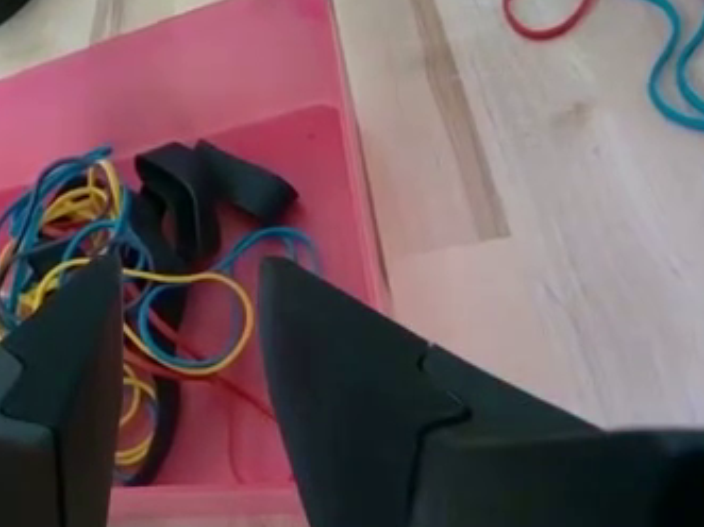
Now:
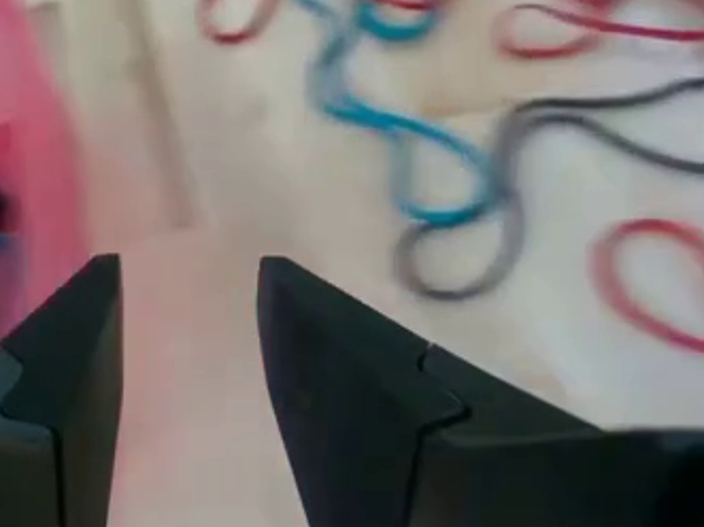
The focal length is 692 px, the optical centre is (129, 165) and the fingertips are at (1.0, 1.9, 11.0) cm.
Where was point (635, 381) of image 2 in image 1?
out of view
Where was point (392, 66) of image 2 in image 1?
out of view
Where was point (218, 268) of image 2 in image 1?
[537, 285]
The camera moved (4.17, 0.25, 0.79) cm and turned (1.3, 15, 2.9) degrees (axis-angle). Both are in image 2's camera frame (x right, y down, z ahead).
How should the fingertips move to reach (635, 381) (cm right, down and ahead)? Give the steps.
Match in image 1: out of view, so can't triangulate
Estimated depth ~ 18.6 cm
Right of the camera ~ 13.8 cm
Down from the camera ~ 5.9 cm
From the fingertips = (right, down, depth) - fingertips = (13.8, 5.9, 18.6) - (1.0, 1.9, 11.0) = (12.8, 4.0, 7.6) cm
Would the fingertips close on that exact spot? no
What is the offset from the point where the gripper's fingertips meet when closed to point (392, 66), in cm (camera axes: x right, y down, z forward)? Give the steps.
Match in image 1: out of view, so can't triangulate
Estimated depth ~ 26.7 cm
Right of the camera = (x - centre x) * depth / focal length = (392 - 129) * 26.7 / 692 = 10.1 cm
Down from the camera = (y - centre y) * depth / focal length = (66 - 165) * 26.7 / 692 = -3.8 cm
From the fingertips = (right, down, depth) - fingertips = (10.1, -3.8, 26.7) - (1.0, 1.9, 11.0) = (9.1, -5.7, 15.7) cm
Would the fingertips close on that exact spot? no
